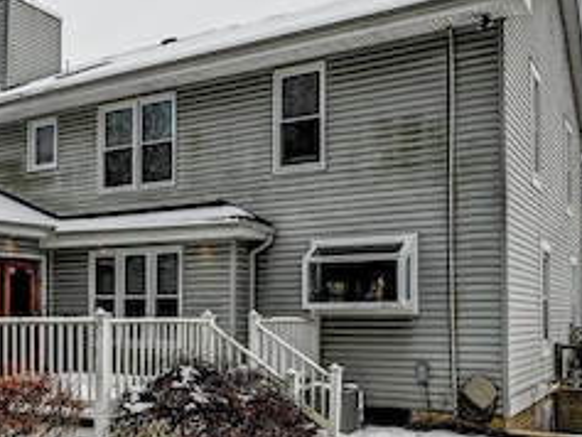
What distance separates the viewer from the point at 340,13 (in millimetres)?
11558

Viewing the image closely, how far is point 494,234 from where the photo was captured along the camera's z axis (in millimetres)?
10109

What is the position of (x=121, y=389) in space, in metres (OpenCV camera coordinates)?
(-1.77, 1.77, 6.91)

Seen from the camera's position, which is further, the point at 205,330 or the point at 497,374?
the point at 497,374

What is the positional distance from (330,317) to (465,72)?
3980mm

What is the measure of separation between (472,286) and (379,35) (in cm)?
382

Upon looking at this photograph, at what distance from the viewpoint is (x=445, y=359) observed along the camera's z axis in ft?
33.3

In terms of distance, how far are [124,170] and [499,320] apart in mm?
6843

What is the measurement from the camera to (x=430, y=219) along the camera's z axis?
10.5 meters

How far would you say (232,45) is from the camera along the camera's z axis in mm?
11333

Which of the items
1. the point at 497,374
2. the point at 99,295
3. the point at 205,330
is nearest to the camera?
the point at 205,330

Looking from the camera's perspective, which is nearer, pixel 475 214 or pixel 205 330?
pixel 205 330

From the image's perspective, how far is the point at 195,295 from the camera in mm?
11127

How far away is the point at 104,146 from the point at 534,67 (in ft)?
24.2

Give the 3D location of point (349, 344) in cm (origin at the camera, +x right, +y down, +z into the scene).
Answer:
(83, 192, 1062)

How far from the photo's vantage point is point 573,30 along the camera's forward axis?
49.2 ft

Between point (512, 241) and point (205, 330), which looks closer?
point (205, 330)

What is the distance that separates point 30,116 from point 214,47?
171 inches

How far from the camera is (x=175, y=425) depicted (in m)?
6.09

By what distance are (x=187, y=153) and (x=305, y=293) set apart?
343 cm

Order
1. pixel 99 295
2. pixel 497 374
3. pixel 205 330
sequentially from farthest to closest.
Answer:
pixel 99 295, pixel 497 374, pixel 205 330

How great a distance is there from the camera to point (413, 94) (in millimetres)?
10767

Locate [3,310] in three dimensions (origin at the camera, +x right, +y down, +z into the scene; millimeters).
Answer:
(-5079, 1613, 11537)
